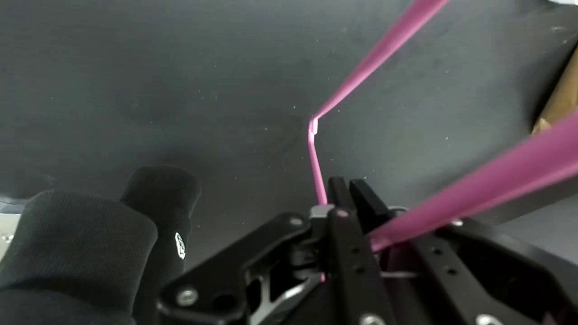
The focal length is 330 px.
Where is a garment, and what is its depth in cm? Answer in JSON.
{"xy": [83, 252], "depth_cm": 17.8}
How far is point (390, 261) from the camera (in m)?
0.11
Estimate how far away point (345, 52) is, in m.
0.38
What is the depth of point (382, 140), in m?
0.44
